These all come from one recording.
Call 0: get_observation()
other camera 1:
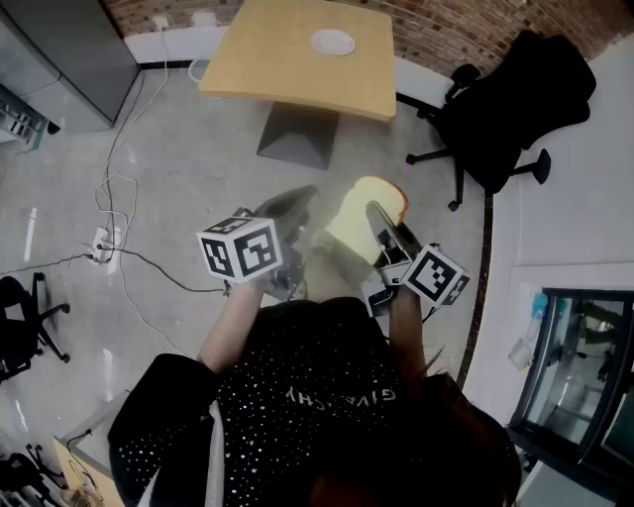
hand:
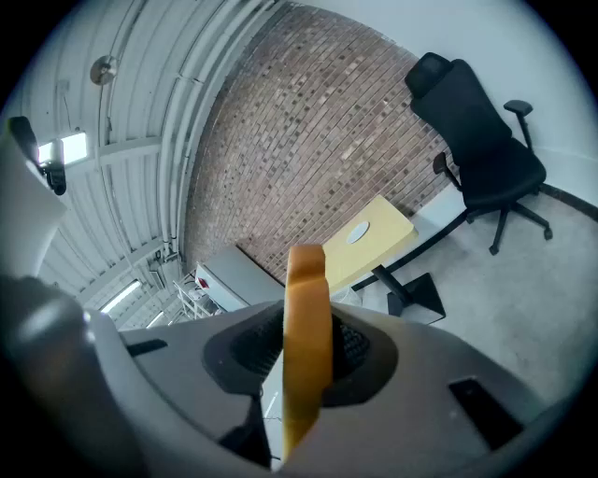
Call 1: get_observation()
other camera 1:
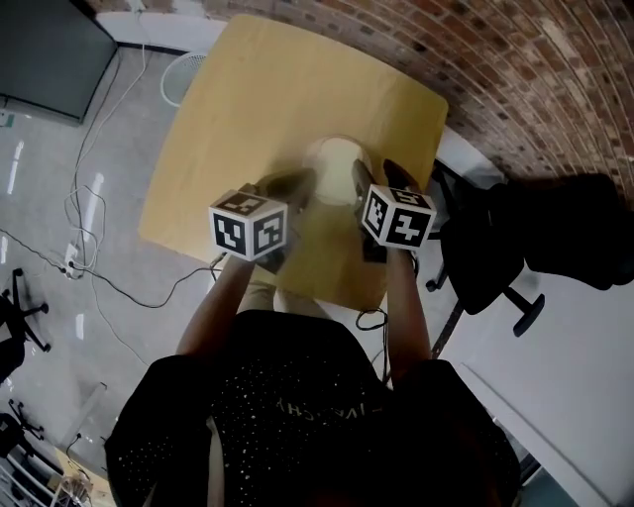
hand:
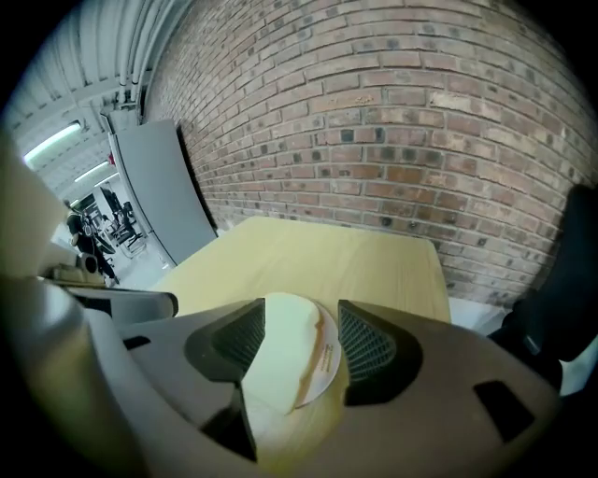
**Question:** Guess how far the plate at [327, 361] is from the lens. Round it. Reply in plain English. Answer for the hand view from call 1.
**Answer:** Measured from the camera, the plate at [327, 361] is 13 cm away.

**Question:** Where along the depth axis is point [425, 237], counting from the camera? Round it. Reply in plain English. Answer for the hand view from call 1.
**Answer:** Point [425, 237] is at a depth of 44 cm.

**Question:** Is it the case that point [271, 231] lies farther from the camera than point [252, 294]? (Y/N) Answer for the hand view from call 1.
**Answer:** Y

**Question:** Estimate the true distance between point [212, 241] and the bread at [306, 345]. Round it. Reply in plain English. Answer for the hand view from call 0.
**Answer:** The distance of point [212, 241] from the bread at [306, 345] is about 267 cm.

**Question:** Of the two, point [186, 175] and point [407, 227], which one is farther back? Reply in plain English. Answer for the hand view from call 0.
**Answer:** From the camera's viewpoint, the farther of point [186, 175] and point [407, 227] is point [186, 175].

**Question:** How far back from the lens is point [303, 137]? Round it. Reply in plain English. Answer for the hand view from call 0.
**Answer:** Seen from the camera, point [303, 137] lies at a depth of 106 cm.

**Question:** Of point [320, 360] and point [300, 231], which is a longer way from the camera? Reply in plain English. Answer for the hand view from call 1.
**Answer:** Between point [300, 231] and point [320, 360], the one that lies farther from the camera is point [300, 231].

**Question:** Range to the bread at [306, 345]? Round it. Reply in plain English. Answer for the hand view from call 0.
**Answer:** The distance from the camera to the bread at [306, 345] is 7 cm.

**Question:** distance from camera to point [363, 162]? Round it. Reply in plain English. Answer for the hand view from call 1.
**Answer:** Point [363, 162] sits 44 cm from the camera.

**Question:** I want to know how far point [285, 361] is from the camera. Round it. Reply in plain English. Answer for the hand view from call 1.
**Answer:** Point [285, 361] is at a depth of 14 cm.

